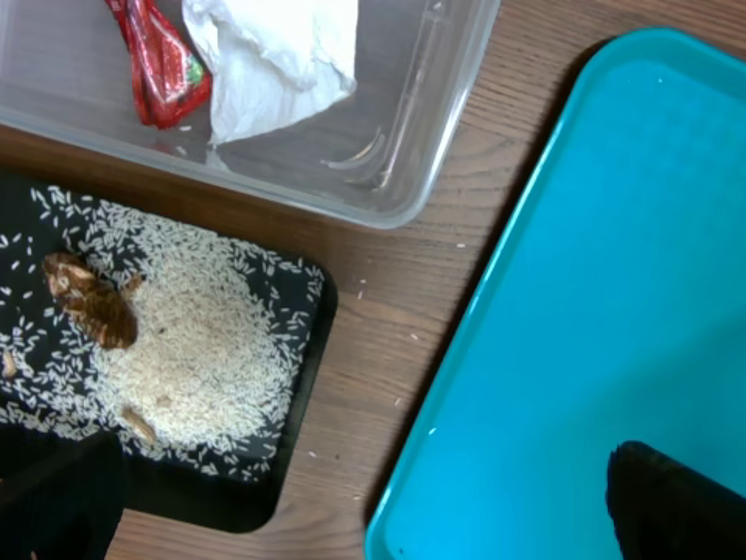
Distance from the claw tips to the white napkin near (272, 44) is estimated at 236 mm.
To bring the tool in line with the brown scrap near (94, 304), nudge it left.
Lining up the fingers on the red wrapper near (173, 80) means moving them 108 mm to the left and 50 mm up.
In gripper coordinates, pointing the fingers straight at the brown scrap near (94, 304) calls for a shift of 167 mm to the left and 74 mm down.
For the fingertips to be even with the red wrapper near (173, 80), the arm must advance 226 mm.
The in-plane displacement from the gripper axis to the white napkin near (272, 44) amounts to 51 mm to the left and 68 mm up.
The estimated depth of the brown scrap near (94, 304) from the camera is 305 mm.
